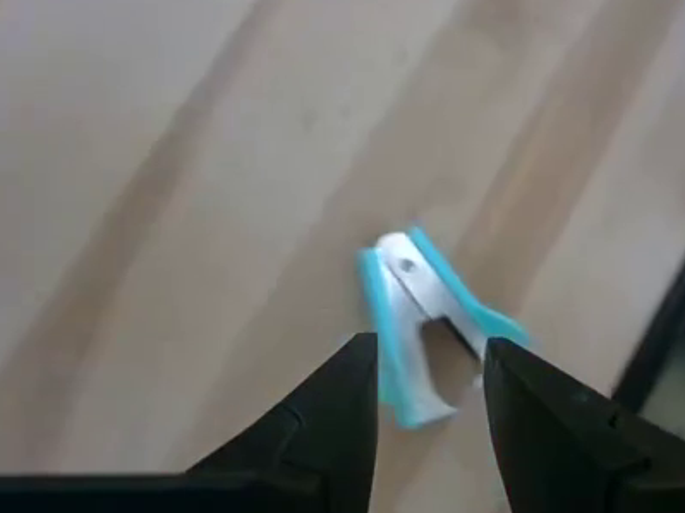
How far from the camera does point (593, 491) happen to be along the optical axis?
2.38 inches

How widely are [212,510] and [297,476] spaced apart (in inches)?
0.86

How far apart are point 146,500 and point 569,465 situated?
51 millimetres

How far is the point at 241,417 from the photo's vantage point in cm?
17.8

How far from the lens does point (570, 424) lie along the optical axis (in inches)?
2.65

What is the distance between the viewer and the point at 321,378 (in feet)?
0.278

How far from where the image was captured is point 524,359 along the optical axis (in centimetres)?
9.1

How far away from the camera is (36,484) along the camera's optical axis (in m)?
0.037

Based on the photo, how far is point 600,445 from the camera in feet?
0.203

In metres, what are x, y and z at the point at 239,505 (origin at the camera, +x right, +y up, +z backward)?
(-0.007, -0.016, -0.036)

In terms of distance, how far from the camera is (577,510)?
0.212 feet

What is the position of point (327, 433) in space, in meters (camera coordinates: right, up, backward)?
(-0.002, -0.022, -0.068)

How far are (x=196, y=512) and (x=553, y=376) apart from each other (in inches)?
2.48

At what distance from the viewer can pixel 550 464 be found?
0.072 m

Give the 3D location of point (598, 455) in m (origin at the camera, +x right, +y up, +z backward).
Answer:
(0.029, -0.022, -0.060)
